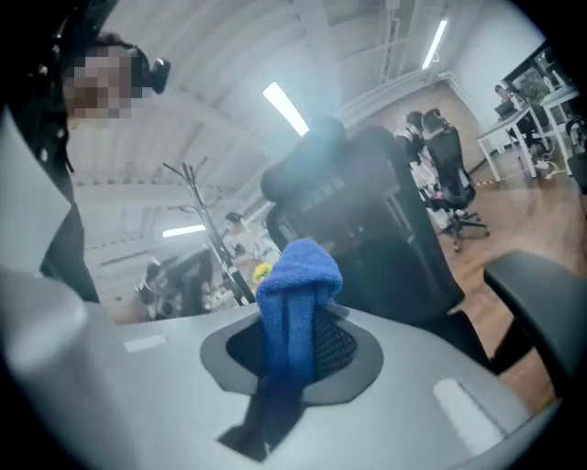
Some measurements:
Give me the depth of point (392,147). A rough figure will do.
It's 27 centimeters away.
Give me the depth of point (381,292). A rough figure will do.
It's 32 centimeters away.
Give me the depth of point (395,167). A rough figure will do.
It's 27 centimeters away.
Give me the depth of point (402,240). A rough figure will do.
It's 28 centimeters away.
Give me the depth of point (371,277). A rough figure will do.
It's 33 centimeters away.
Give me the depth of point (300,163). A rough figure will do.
It's 42 centimeters away.
